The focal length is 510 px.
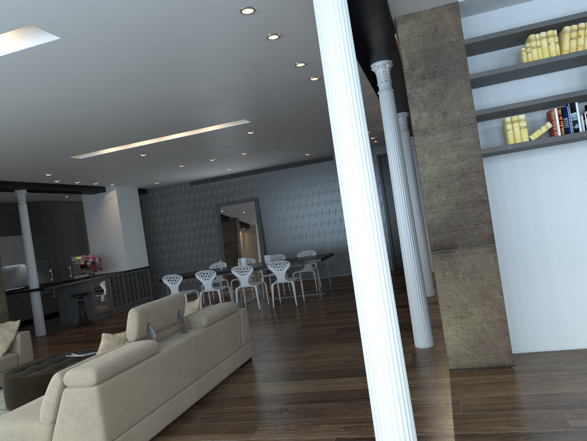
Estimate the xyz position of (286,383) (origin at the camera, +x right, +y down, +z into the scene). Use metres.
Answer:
(-0.06, 1.47, 4.57)

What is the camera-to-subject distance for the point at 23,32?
12.4 ft

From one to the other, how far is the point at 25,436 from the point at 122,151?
5.59 metres

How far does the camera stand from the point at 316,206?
12.8 m

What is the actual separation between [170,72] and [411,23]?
2235mm

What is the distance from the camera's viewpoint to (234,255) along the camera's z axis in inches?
524

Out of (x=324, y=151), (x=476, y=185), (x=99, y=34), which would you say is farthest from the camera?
(x=324, y=151)

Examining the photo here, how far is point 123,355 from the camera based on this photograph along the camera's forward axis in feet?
11.4

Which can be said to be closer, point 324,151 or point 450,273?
point 450,273

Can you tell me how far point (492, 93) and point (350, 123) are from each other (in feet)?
9.01

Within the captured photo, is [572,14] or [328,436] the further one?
[572,14]

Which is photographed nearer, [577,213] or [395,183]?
[577,213]

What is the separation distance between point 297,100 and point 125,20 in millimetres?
3246

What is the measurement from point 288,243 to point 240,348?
7.78 meters

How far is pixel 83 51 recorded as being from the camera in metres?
4.01

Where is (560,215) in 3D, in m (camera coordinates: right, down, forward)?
(2.28, -0.05, 4.34)

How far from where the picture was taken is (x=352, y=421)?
3.52m

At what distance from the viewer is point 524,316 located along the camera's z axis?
444 cm

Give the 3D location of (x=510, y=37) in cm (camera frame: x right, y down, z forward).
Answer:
(176, -148, 412)

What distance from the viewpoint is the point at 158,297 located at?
556 inches

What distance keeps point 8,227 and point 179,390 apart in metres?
10.4

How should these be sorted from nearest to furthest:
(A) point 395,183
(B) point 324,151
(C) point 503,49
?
1. (C) point 503,49
2. (A) point 395,183
3. (B) point 324,151

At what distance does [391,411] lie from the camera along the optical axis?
7.33 feet
